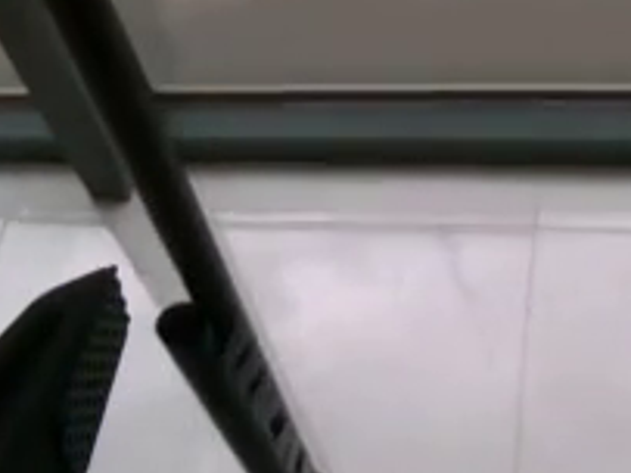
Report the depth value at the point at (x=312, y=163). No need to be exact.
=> around 1.4 m
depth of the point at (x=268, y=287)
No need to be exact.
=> around 1.3 m
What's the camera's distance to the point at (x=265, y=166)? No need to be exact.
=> around 1.4 m
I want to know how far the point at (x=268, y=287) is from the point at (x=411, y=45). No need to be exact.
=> around 0.4 m
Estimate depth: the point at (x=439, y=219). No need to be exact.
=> around 1.3 m
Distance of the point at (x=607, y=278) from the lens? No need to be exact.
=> around 1.2 m
